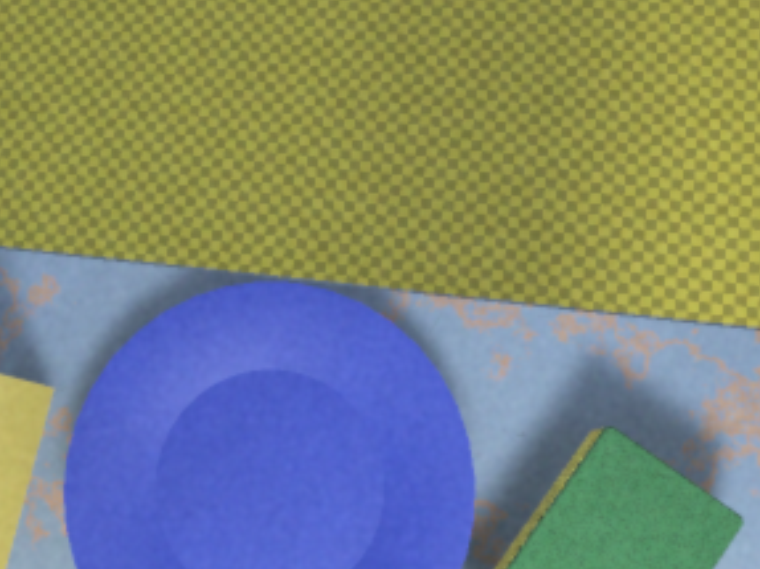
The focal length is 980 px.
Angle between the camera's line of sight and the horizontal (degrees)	79°
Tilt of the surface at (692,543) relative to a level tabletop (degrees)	0°
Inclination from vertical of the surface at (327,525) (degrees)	90°
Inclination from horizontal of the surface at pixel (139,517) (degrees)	21°
